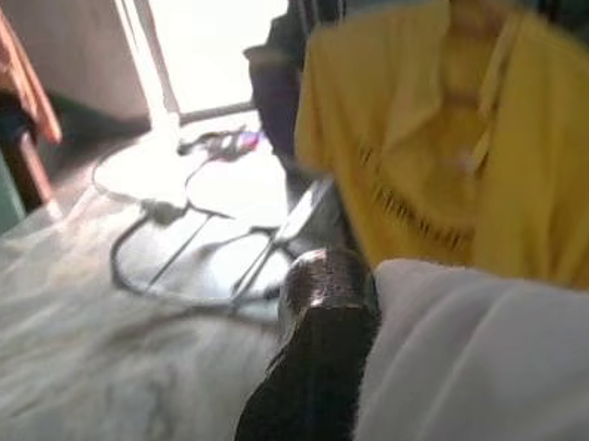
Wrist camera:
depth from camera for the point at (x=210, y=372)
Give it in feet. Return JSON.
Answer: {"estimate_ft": 4.2}
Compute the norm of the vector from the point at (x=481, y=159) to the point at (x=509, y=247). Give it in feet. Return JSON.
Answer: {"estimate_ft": 0.3}
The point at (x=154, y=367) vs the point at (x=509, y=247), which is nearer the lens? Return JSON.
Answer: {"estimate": "point at (x=509, y=247)"}
